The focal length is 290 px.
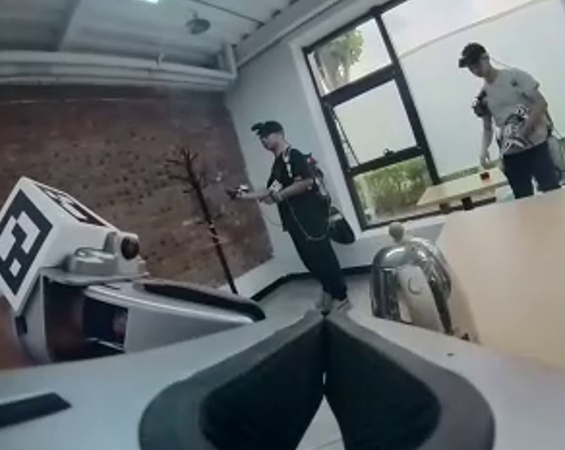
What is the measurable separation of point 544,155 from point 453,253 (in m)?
1.33

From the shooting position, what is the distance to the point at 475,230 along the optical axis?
85.8cm

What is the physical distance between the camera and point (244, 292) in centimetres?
314.6

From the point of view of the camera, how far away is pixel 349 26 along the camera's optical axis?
2412 mm

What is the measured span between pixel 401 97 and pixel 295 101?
3.505ft

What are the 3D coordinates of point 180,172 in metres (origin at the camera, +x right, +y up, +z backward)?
(-0.995, 0.484, -2.789)

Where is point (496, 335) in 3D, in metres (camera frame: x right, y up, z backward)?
(0.333, -0.192, -0.394)

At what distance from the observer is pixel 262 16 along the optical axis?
2457mm

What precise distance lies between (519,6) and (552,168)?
1.53 m

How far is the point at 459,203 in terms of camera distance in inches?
96.80

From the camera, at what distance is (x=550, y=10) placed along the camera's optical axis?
4.489 feet

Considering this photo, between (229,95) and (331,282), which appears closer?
(331,282)

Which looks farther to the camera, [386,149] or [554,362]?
[386,149]

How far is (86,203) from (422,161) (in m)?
2.94

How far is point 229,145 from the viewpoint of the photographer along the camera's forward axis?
127.24 inches

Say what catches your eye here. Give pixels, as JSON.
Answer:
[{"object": "kettle", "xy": [413, 279]}]

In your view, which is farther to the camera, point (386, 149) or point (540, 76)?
point (386, 149)

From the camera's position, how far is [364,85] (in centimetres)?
256.2
